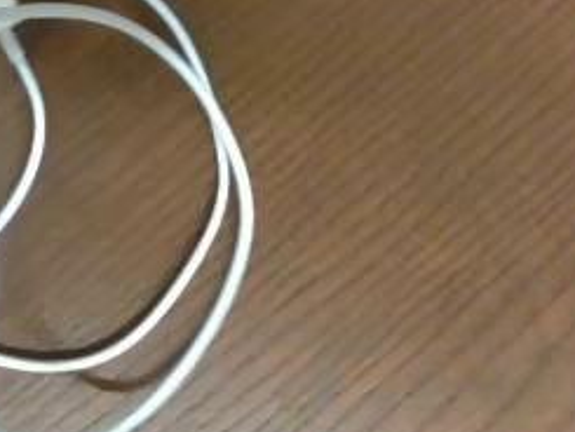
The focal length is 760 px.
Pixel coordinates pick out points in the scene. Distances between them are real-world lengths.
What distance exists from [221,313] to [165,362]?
0.021 m

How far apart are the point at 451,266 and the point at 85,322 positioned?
105mm

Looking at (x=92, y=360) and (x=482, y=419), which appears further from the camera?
(x=482, y=419)

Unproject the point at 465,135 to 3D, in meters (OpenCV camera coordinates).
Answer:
(0.047, -0.022, 0.231)

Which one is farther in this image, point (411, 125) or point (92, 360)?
point (411, 125)

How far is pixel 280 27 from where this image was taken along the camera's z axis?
217 mm

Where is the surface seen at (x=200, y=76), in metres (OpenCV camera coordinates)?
(-0.024, -0.038, 0.210)

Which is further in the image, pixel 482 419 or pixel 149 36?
pixel 482 419

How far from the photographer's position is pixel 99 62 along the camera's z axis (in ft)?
0.673

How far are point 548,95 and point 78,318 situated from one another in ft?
0.475

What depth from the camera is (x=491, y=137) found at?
23.3 cm

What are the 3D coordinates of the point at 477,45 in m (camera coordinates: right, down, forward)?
(0.050, -0.046, 0.231)

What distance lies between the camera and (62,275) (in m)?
0.204

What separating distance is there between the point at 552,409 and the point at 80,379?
0.137 m

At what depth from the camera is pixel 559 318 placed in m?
0.239

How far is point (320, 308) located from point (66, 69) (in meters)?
0.097

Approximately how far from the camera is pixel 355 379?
224mm

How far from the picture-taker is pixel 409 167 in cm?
22.7

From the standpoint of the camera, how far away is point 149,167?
0.209 metres

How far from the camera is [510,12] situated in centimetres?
23.3
